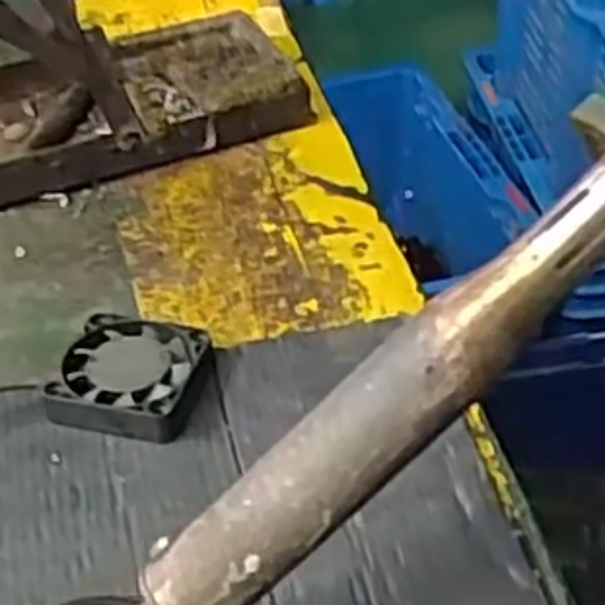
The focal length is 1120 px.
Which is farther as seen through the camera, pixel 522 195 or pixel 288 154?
pixel 522 195

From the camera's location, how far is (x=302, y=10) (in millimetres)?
2070

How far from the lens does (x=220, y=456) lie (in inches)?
12.21

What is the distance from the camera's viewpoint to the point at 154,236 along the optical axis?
1.304 ft

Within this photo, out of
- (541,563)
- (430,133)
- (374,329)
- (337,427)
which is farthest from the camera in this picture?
(430,133)

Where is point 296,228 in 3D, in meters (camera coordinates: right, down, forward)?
(-0.002, -0.026, 0.395)

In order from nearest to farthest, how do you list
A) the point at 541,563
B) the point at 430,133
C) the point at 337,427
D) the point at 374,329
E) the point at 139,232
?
the point at 337,427 < the point at 541,563 < the point at 374,329 < the point at 139,232 < the point at 430,133

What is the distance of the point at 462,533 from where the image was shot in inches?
11.30

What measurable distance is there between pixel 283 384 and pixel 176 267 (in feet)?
0.245

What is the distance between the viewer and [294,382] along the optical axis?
33.0cm

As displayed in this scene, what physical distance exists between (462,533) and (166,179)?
7.58 inches

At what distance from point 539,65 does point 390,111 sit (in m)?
0.220

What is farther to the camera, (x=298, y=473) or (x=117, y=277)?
(x=117, y=277)

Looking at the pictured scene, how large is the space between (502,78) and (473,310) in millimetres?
1109

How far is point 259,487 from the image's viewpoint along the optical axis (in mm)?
211

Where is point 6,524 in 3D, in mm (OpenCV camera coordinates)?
(-78, 59, 294)

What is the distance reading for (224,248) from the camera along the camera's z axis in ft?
1.279

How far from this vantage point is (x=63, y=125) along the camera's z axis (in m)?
0.439

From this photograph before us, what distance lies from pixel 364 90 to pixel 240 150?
0.887 m

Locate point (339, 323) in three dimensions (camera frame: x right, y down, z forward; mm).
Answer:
(12, 7, 357)

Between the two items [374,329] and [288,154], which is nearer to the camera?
[374,329]

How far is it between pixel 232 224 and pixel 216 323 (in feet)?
0.160

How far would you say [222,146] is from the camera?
0.431 meters
